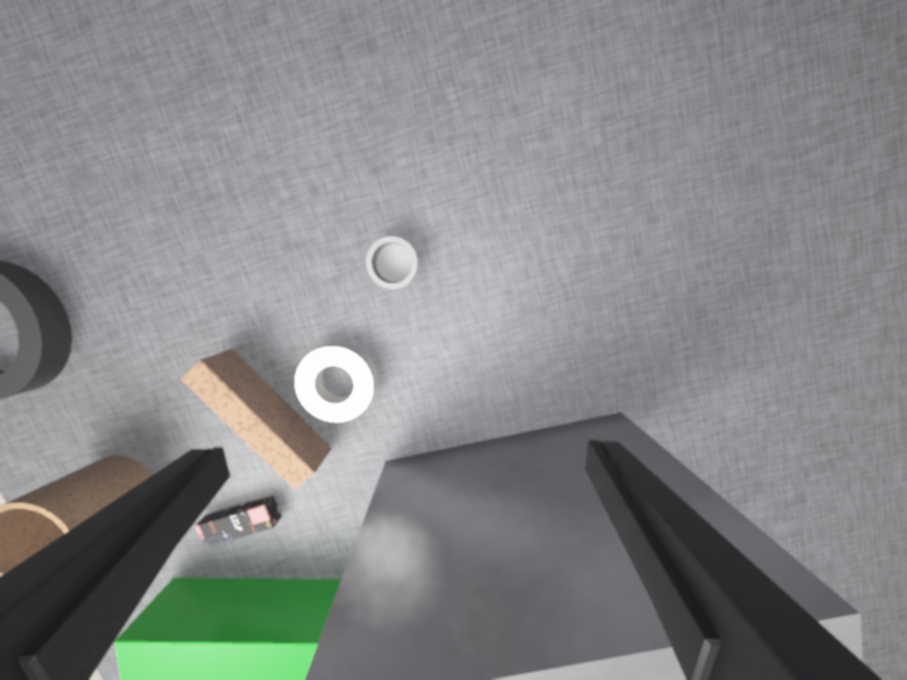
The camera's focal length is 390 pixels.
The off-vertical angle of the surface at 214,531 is 90 deg.
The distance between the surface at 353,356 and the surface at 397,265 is 8.0 cm.
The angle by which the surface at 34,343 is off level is 2 deg.
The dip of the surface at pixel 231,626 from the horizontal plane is 90 deg.
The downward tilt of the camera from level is 80 deg.
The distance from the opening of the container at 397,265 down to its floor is 1.5 cm.
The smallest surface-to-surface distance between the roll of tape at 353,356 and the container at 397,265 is 5.7 cm.
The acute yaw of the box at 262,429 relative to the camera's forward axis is 43 deg.
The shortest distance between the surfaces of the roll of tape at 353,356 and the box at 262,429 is 1.8 cm.
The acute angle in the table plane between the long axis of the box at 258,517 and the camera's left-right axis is 18 deg.
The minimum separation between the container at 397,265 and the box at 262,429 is 13.0 cm.
